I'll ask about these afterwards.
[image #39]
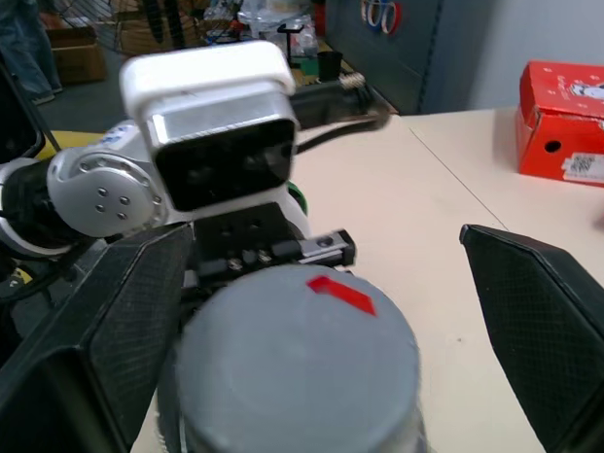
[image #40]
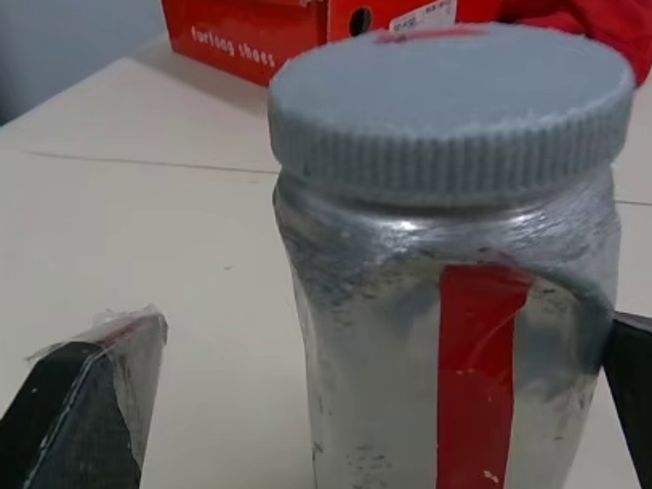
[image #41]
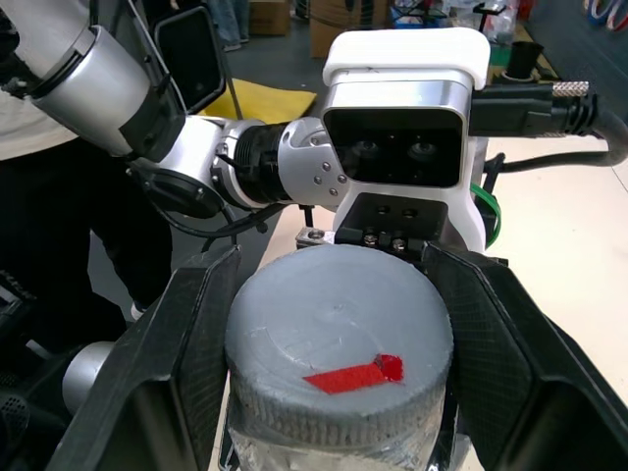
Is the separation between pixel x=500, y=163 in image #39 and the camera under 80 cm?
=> Yes.
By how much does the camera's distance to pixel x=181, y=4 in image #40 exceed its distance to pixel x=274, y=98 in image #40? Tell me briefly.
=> Depth difference is 39.4 cm.
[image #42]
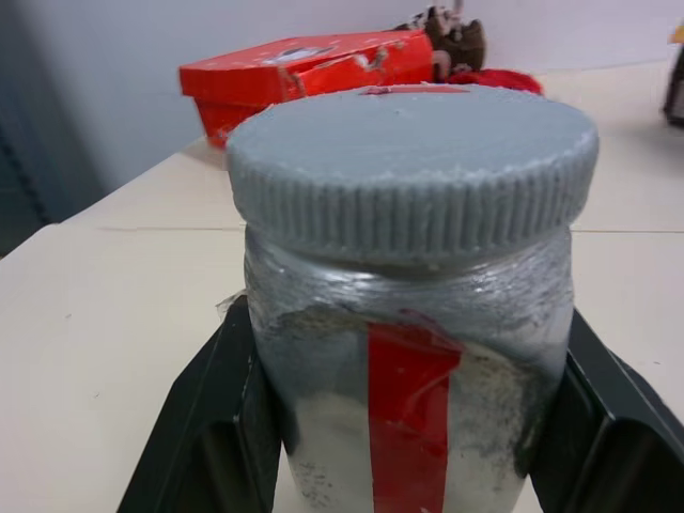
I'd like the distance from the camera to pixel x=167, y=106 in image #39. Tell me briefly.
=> That's 10.4 cm.
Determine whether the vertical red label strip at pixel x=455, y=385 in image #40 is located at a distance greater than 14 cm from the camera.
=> No.
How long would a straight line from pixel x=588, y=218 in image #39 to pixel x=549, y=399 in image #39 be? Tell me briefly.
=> That's roughly 43.9 cm.
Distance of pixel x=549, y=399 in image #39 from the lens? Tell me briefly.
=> The depth is 6.7 cm.
